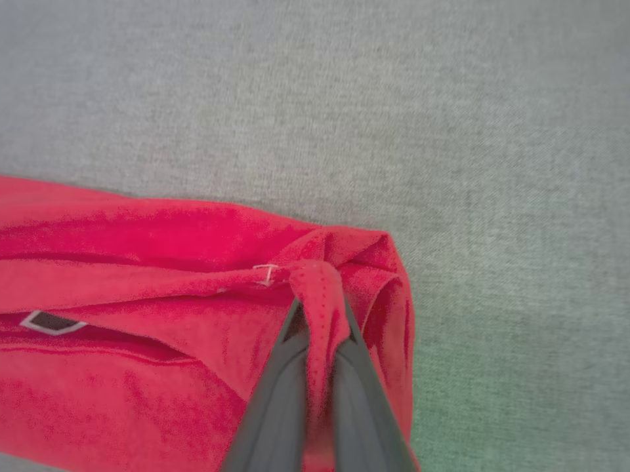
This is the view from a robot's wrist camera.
[request] Is the spot at pixel (x=466, y=210) more than 280 millimetres from where the picture was taken?
A. No
B. Yes
[reply] A. No
[request] What's the z-distance of the spot at pixel (x=571, y=127) from the camera?
A. 79 millimetres
B. 143 millimetres
[reply] B. 143 millimetres
[request] The spot at pixel (x=203, y=254) is how far from the camera?
A. 554 millimetres
B. 220 millimetres
C. 138 millimetres
D. 349 millimetres
[reply] C. 138 millimetres
[request] I'd like to know the distance between the spot at pixel (x=571, y=127) and the spot at pixel (x=248, y=204).
A. 151 millimetres
B. 238 millimetres
[reply] A. 151 millimetres
[request] From the camera, how far is the spot at pixel (x=484, y=158)?
A. 615 millimetres
B. 1272 millimetres
C. 144 millimetres
D. 298 millimetres
[reply] C. 144 millimetres
[request] I want to know how far the spot at pixel (x=274, y=172) is from the camera.
A. 153 millimetres
B. 70 millimetres
[reply] A. 153 millimetres
[request] Estimate the distance from the camera to the spot at pixel (x=248, y=204).
A. 151 millimetres
B. 106 millimetres
C. 74 millimetres
[reply] A. 151 millimetres
